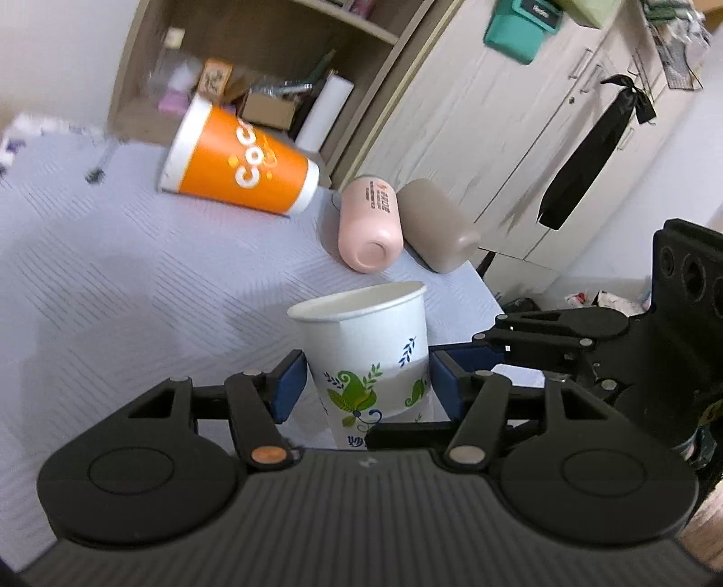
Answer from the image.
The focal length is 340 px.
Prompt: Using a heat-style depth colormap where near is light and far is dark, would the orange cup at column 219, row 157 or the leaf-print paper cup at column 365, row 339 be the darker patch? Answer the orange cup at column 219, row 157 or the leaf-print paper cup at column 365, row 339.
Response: the orange cup

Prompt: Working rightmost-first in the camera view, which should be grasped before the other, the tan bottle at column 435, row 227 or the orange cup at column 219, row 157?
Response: the tan bottle

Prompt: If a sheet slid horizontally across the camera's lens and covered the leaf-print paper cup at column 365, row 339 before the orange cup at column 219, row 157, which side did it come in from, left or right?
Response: right

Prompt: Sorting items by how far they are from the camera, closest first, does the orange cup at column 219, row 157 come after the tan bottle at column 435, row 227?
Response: no

